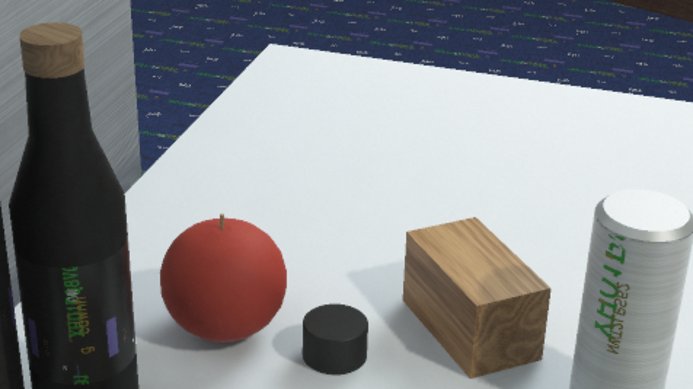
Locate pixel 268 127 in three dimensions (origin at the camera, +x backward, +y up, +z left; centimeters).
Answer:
(-104.0, 5.7, 6.6)

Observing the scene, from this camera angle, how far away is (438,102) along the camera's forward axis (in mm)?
1092

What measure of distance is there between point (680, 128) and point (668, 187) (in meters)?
0.111

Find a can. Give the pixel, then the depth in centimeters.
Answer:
[631, 305], 65.7 centimeters

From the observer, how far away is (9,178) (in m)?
1.068

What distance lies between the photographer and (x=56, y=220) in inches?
24.26

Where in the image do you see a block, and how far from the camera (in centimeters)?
(475, 296), 72.7 centimeters

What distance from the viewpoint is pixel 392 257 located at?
864mm

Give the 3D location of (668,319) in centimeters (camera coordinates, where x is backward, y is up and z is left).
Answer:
(-66.7, -6.8, -17.4)

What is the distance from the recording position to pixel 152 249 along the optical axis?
0.864 m

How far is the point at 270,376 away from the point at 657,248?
0.244 metres

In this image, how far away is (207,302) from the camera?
0.729 meters

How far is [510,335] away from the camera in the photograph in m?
0.741

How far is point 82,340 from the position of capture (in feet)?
2.136
